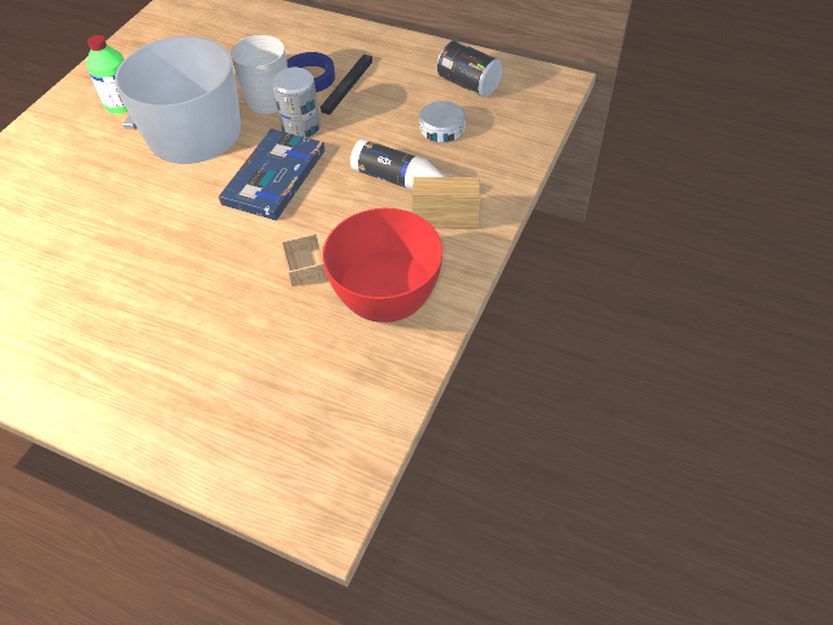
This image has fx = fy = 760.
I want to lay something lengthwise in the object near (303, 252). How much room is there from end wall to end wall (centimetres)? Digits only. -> 6
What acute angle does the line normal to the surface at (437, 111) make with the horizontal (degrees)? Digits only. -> 90
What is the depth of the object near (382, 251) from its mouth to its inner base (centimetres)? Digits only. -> 8
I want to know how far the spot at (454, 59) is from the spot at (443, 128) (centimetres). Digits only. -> 17
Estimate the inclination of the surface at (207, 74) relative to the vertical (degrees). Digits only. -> 6
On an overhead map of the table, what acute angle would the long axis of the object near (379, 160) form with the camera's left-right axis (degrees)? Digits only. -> 27
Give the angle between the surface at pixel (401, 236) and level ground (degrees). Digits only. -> 74
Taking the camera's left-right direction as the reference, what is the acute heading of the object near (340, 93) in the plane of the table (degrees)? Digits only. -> 65
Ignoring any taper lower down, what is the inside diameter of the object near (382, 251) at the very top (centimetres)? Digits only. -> 17
